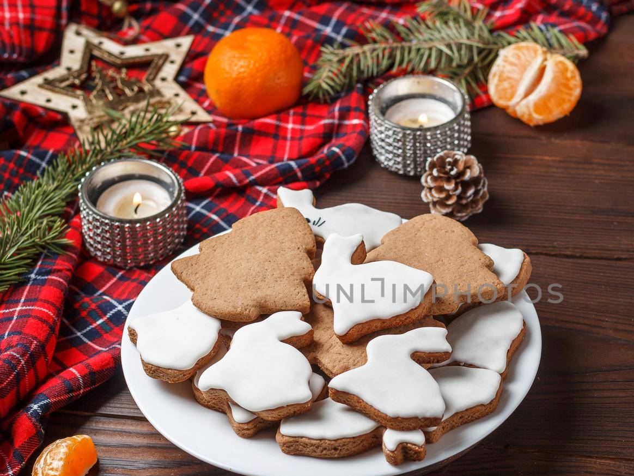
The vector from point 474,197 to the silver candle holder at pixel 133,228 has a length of 0.227 m.
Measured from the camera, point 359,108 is 0.923 m away.
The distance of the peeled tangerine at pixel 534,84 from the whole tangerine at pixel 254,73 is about 0.207 m.
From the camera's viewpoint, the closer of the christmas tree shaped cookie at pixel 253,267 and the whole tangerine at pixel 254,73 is the christmas tree shaped cookie.
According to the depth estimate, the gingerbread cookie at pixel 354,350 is 0.673 m from the camera.
